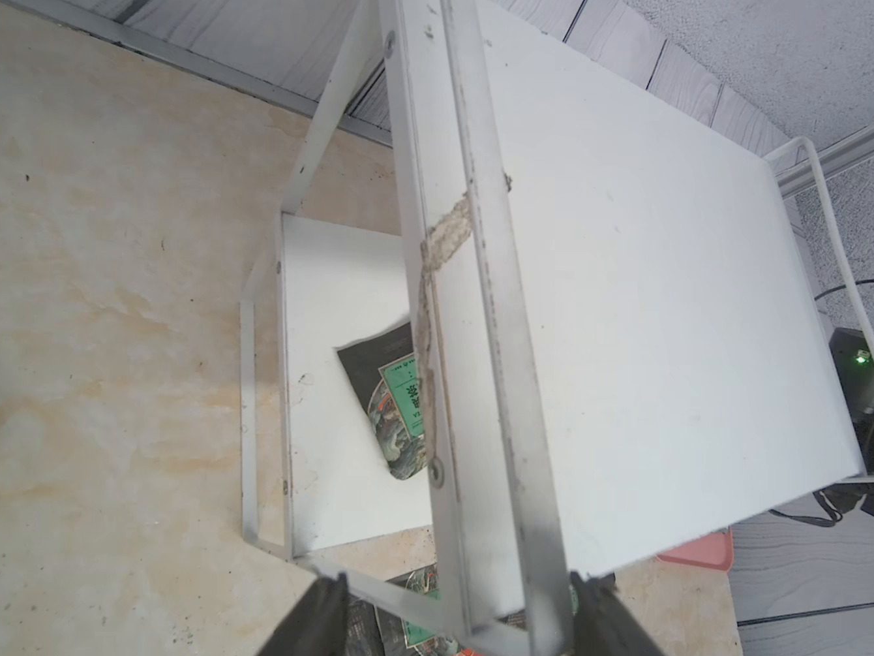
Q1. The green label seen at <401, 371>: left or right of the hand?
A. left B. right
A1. A.

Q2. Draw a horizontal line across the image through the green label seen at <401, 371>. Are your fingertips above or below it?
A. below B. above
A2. A.

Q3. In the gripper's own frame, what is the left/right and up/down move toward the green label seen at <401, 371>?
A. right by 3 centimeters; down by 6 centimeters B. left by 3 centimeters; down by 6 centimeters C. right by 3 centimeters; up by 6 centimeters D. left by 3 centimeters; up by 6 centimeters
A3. B.

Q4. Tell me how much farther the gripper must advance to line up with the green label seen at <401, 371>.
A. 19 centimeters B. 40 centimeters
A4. A.

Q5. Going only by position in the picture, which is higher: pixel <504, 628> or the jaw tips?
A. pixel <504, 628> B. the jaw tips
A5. B.

